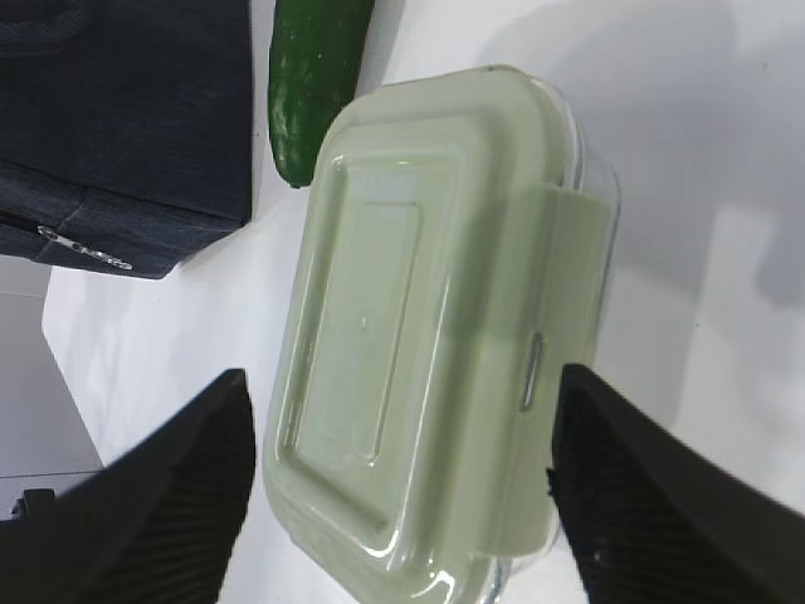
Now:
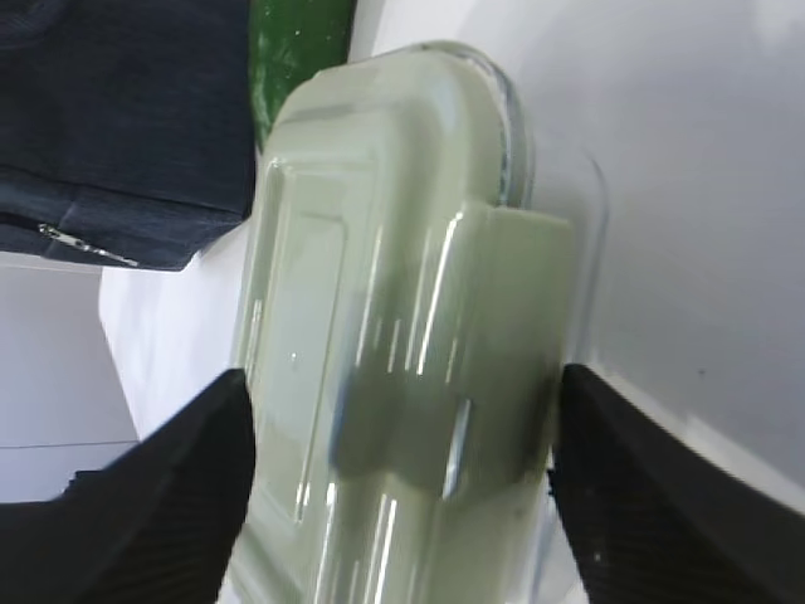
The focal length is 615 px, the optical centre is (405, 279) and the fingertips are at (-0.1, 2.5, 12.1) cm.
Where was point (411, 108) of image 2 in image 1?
[491, 114]
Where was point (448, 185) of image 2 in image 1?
[524, 172]
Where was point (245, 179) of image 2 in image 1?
[244, 188]
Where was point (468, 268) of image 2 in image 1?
[544, 232]
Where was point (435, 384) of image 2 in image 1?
[516, 322]
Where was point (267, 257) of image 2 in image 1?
[328, 242]
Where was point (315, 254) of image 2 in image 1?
[387, 236]
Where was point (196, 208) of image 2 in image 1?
[197, 214]
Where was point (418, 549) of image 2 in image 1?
[500, 460]
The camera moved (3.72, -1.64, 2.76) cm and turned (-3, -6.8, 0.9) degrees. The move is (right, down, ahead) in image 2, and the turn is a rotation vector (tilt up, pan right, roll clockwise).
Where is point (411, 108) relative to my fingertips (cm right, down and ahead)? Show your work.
In image 1: (491, 114)
Lens distortion: small
Without the rotation = (491, 114) rotated by (3, 6.8, -0.9) degrees = (566, 72)
Disparity in x = 566 - 411 = 155 px
Pixels from centre = 566 - 405 = 161 px
Depth = (focal length * move right - pixels from centre * move ahead) / disparity = (615 * 3.72 - 161 * 2.76) / 155 = (2287.8 - 444.36) / 155 = 1843.44 / 155 = 11.9 cm
Right of the camera = (x - centre x) * depth / focal length = (411 - 405) * 11.9 / 615 = 0.1 cm
Down from the camera = (y - centre y) * depth / focal length = (108 - 279) * 11.9 / 615 = -3.3 cm
Offset = (right, down, depth) - fingertips = (0.1, -3.3, 11.9) - (-0.1, 2.5, 12.1) = (0.2, -5.8, -0.2) cm
Would the fingertips close on that exact spot? no
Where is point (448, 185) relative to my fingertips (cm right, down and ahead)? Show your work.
In image 1: (524, 172)
Lens distortion: small
Without the rotation = (524, 172) rotated by (3, 6.8, -0.9) degrees = (602, 132)
Disparity in x = 602 - 448 = 154 px
Pixels from centre = 602 - 405 = 197 px
Depth = (focal length * move right - pixels from centre * move ahead) / disparity = (615 * 3.72 - 197 * 2.76) / 154 = (2287.8 - 543.72) / 154 = 1744.08 / 154 = 11.3 cm
Right of the camera = (x - centre x) * depth / focal length = (448 - 405) * 11.3 / 615 = 0.8 cm
Down from the camera = (y - centre y) * depth / focal length = (185 - 279) * 11.3 / 615 = -1.7 cm
Offset = (right, down, depth) - fingertips = (0.8, -1.7, 11.3) - (-0.1, 2.5, 12.1) = (0.9, -4.2, -0.8) cm
Would the fingertips close on that exact spot? no
